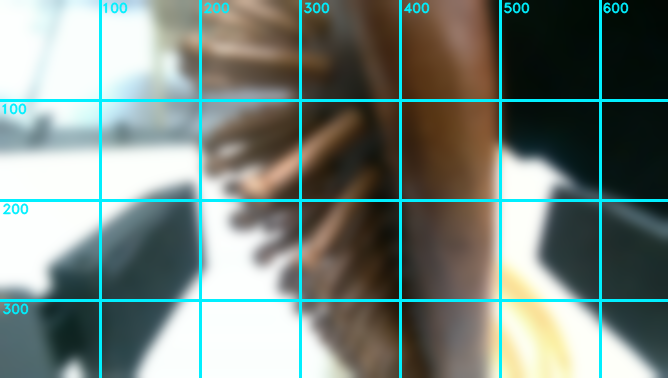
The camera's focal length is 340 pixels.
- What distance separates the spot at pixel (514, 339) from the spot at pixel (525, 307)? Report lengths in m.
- approx. 0.015m
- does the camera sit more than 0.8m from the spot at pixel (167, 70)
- yep
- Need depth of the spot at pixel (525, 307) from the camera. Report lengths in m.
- approx. 0.152m
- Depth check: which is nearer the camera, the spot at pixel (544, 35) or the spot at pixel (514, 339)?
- the spot at pixel (514, 339)
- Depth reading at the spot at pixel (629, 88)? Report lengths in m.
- approx. 0.885m
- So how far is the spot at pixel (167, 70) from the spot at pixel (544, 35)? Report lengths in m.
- approx. 1.364m
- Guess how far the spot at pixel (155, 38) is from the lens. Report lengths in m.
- approx. 1.236m
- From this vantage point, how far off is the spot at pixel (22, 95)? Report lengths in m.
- approx. 1.408m
